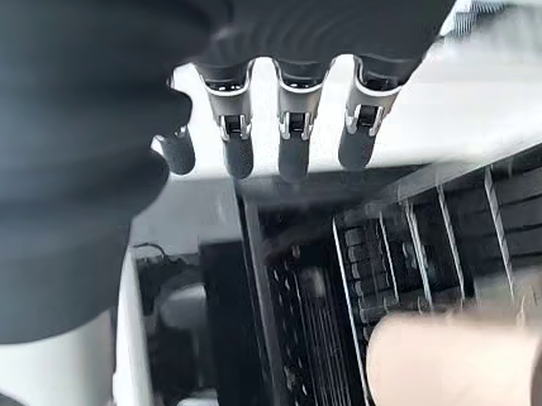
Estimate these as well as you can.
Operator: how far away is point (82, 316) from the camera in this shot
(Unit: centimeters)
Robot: It's roughly 6.7 centimeters from the lens.
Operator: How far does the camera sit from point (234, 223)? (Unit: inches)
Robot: Depth: 14.6 inches.
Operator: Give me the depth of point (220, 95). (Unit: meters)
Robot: About 0.132 meters.
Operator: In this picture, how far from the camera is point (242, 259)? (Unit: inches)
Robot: Around 14.5 inches.
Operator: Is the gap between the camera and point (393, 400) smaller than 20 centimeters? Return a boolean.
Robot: False
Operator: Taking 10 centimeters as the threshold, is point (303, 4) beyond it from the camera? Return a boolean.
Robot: False
